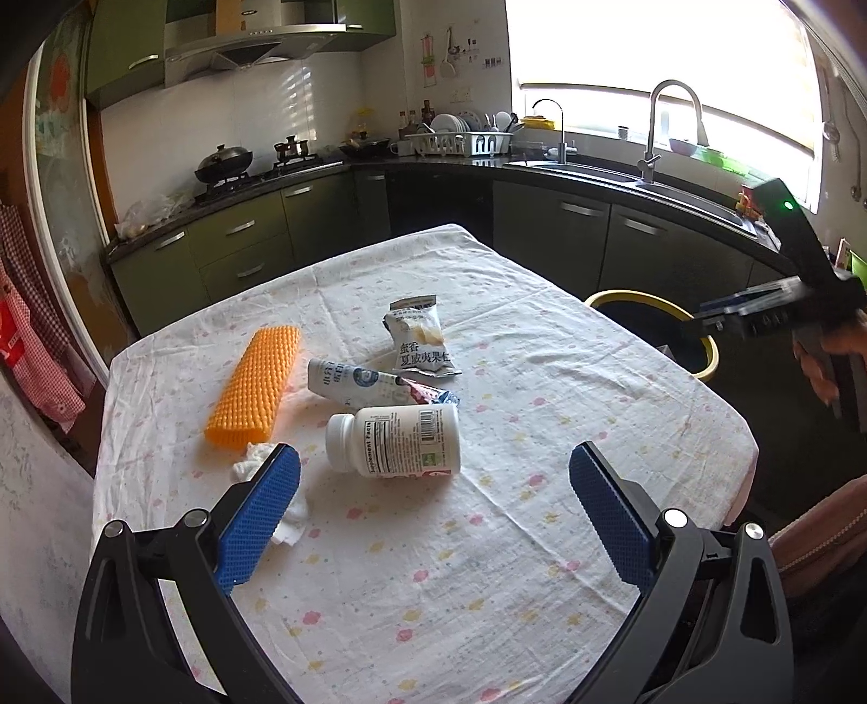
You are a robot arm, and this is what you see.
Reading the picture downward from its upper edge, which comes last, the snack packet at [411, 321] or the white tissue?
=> the white tissue
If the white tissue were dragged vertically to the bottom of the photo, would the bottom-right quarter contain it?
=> no
